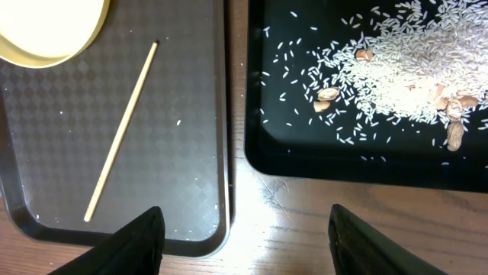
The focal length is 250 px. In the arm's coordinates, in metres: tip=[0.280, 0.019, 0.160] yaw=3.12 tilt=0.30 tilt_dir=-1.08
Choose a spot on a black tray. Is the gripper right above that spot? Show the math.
Black tray: at (295, 151)
Going straight down, the gripper lands at: (266, 142)
Offset right in the picture: about 0.030 m
Offset up in the picture: about -0.008 m
Picture right, in the arm's axes = (cos(yaw), sin(yaw)) = (cos(3.12), sin(3.12)) = (-1.000, 0.022)
Picture up, in the arm's axes = (-sin(yaw), cos(yaw)) = (-0.022, -1.000)
Move = offset right * picture right + offset up * picture up = 0.030 * (-1.000, 0.022) + (-0.008) * (-0.022, -1.000) = (-0.030, 0.009) m
New position = tip + move = (0.280, 0.019) + (-0.030, 0.009) = (0.250, 0.028) m
Distance to move = sqrt((-0.030)^2 + 0.009^2) = 0.031 m
Lined up (within 0.02 m)? 0.031 >= 0.02, so no
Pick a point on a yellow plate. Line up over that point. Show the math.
Yellow plate: at (49, 27)
Going straight down, the gripper lands at: (266, 142)
Offset right in the picture: about -0.242 m
Offset up in the picture: about 0.122 m
Picture right, in the arm's axes = (cos(yaw), sin(yaw)) = (cos(3.12), sin(3.12)) = (-1.000, 0.022)
Picture up, in the arm's axes = (-sin(yaw), cos(yaw)) = (-0.022, -1.000)
Move = offset right * picture right + offset up * picture up = -0.242 * (-1.000, 0.022) + 0.122 * (-0.022, -1.000) = (0.239, -0.127) m
New position = tip + move = (0.280, 0.019) + (0.239, -0.127) = (0.519, -0.108) m
Distance to move = sqrt(0.239^2 + (-0.127)^2) = 0.271 m
Lined up before moving (within 0.02 m)? 0.271 >= 0.02, so no
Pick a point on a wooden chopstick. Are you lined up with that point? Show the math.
Wooden chopstick: at (133, 101)
Going straight down, the gripper lands at: (266, 142)
Offset right in the picture: about -0.150 m
Offset up in the picture: about 0.041 m
Picture right, in the arm's axes = (cos(yaw), sin(yaw)) = (cos(3.12), sin(3.12)) = (-1.000, 0.022)
Picture up, in the arm's axes = (-sin(yaw), cos(yaw)) = (-0.022, -1.000)
Move = offset right * picture right + offset up * picture up = -0.150 * (-1.000, 0.022) + 0.041 * (-0.022, -1.000) = (0.149, -0.044) m
New position = tip + move = (0.280, 0.019) + (0.149, -0.044) = (0.429, -0.025) m
Distance to move = sqrt(0.149^2 + (-0.044)^2) = 0.155 m
Lined up (within 0.02 m)? 0.155 >= 0.02, so no
